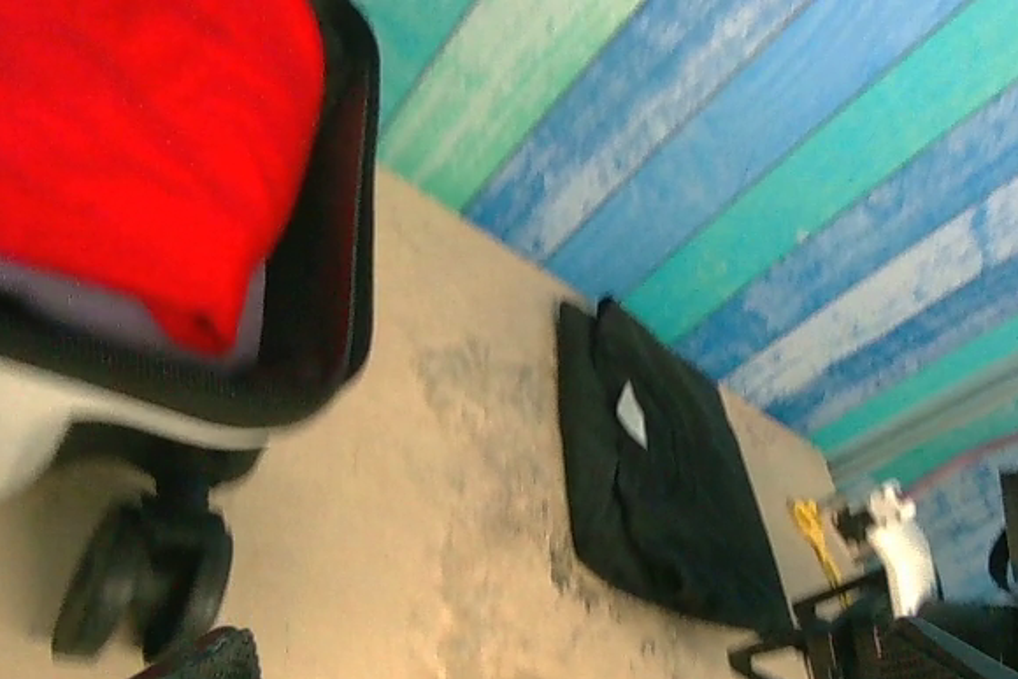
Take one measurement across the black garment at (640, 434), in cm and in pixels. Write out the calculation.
Real size ~ 28.3 cm
Edge pixels: (602, 302), (692, 614)
Size in pixels = sqrt((692 - 602)**2 + (614 - 302)**2) = 325 px
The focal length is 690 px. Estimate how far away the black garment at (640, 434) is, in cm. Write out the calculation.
Depth = focal length * real size / size in pixels = 690 * 28.3 / 325 = 60.1 cm
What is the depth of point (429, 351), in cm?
48.3
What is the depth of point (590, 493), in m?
0.50
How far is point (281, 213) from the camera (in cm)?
33.7
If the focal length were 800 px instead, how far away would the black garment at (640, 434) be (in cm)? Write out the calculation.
Depth = focal length * real size / size in pixels = 800 * 28.3 / 325 = 69.7 cm
